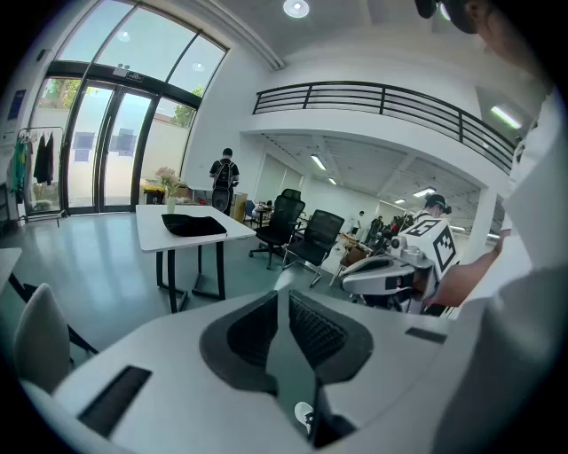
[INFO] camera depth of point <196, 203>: 7.8 feet
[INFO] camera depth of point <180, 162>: 8.2 feet
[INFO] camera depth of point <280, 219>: 7.3 feet
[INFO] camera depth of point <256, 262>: 6.4 feet
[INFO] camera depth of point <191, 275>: 4.2 feet
